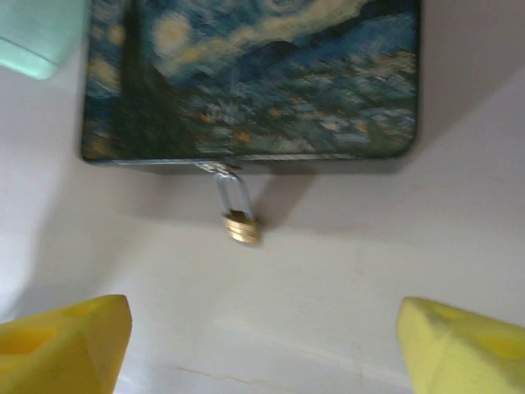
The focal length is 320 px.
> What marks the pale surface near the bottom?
A thin brownish line, like a crack or stain, runs across it.
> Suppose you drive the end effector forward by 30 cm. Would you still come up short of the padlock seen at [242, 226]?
no
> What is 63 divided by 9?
Seven
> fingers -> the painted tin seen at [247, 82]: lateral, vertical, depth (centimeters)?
Looks like 1.1 cm to the left, 4.6 cm up and 13.8 cm forward.
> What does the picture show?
A box decorated with a swirling night-sky painting sits on a pale surface with a small brass-coloured padlock on its front, seen between two yellow gripper fingers.
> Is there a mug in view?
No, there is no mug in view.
